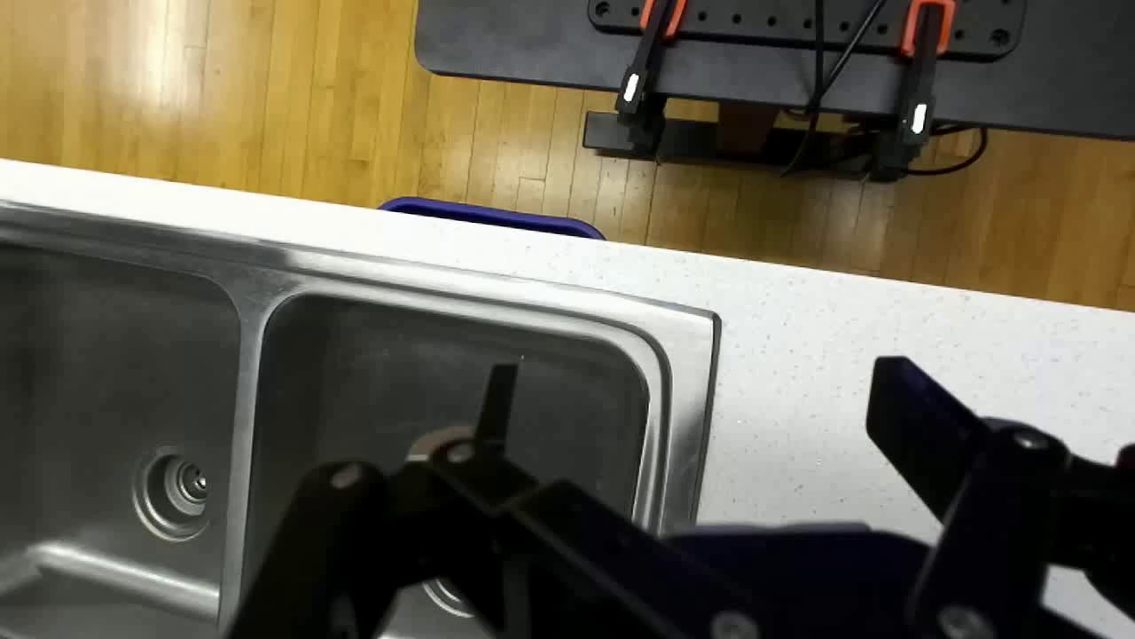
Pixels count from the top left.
What's the minimum gripper opening that fits around the drain at [171, 485] (centimetres)?
9.0
What's the range from the camera to the drain at [171, 485] (centimetres)?
80.2
